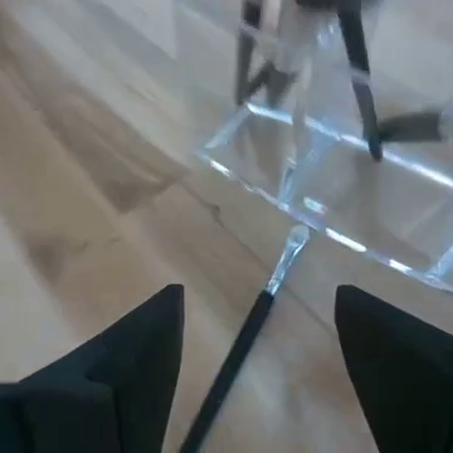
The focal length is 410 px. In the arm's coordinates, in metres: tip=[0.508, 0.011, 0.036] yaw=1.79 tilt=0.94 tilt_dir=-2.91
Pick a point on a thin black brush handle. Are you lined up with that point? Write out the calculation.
Thin black brush handle: at (261, 310)
Going straight down, the gripper lands at: (251, 349)
Offset right in the image ≈ 0.004 m
Offset up in the image ≈ 0.014 m
Image right, in the arm's axes = (cos(yaw), sin(yaw)) = (cos(1.79), sin(1.79)) = (-0.217, 0.976)
Image up, in the arm's axes = (-sin(yaw), cos(yaw)) = (-0.976, -0.217)
Move = offset right × image right + offset up × image up = 0.004 × (-0.217, 0.976) + 0.014 × (-0.976, -0.217) = (-0.015, 0.001) m
Target = tip + move = (0.508, 0.011) + (-0.015, 0.001) = (0.493, 0.012) m
Length of the move = √((-0.015)² + 0.001²) = 0.015 m
Lined up (within 0.02 m)? 0.015 < 0.02, so yes
